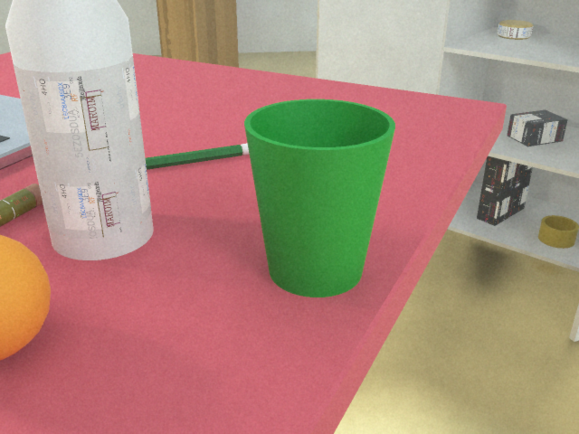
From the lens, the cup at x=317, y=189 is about 28.8 cm away.
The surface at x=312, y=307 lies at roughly 32.1 cm from the camera.
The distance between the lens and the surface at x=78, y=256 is 36.0 cm.
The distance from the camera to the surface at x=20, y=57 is 31.0 cm.
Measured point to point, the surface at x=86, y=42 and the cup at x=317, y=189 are 13.9 cm apart.
